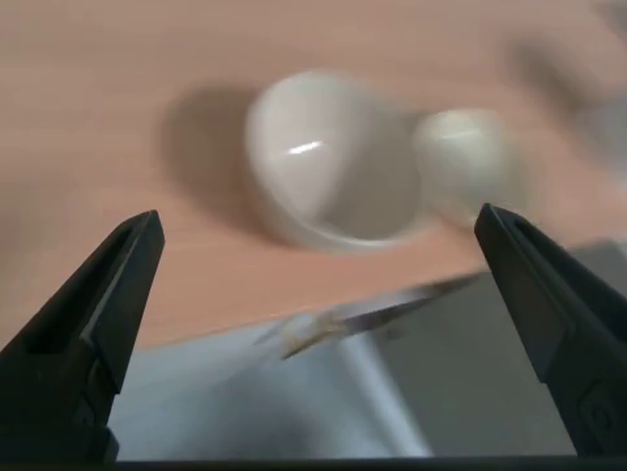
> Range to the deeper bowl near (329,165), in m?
0.318 m
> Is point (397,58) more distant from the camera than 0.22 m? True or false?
true
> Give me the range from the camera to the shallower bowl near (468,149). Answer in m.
0.438 m
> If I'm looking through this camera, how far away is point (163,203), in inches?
10.0 in
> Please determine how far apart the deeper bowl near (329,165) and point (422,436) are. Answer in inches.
35.5 in
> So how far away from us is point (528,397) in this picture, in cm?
75.7 cm
